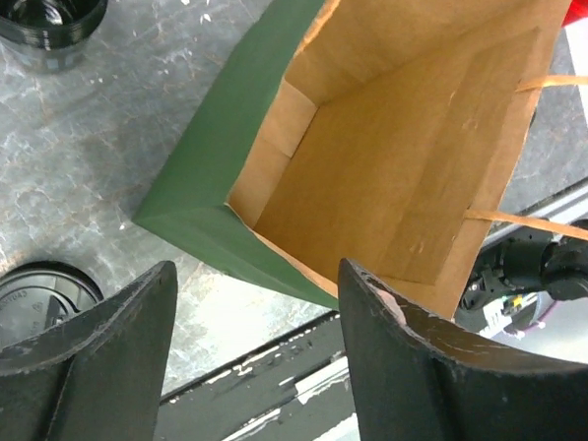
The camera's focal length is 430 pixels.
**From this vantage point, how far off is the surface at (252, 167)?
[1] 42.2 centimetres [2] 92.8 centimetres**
1

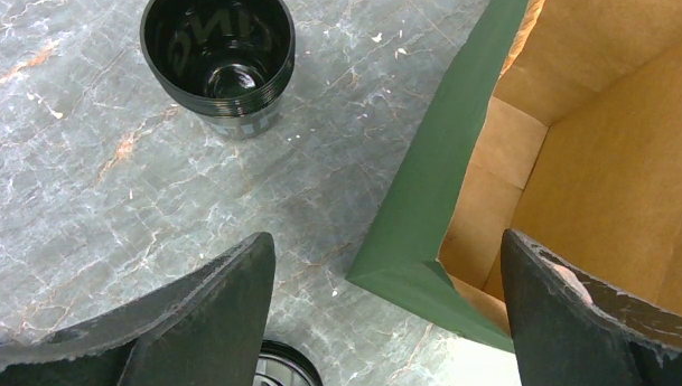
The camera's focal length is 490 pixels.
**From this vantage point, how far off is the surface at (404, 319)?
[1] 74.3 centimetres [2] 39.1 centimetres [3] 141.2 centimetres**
2

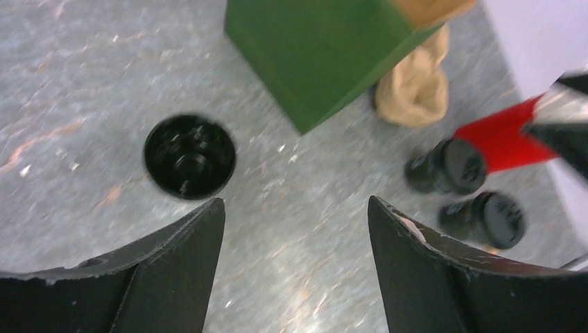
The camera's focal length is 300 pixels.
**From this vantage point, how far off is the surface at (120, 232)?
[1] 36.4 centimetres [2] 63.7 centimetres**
1

